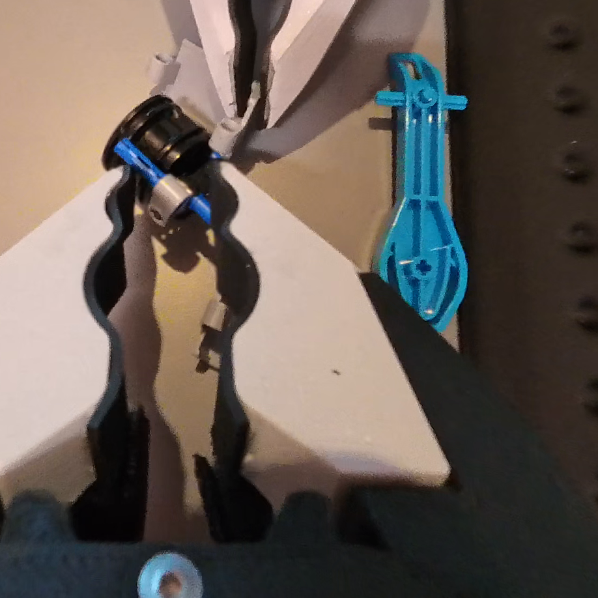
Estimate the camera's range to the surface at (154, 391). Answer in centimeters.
16.0 centimeters
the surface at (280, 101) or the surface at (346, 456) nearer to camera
the surface at (346, 456)
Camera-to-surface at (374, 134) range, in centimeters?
18.4 centimeters
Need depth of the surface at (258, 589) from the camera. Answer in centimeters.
5.4 centimeters
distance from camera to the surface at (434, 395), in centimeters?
8.1 centimeters
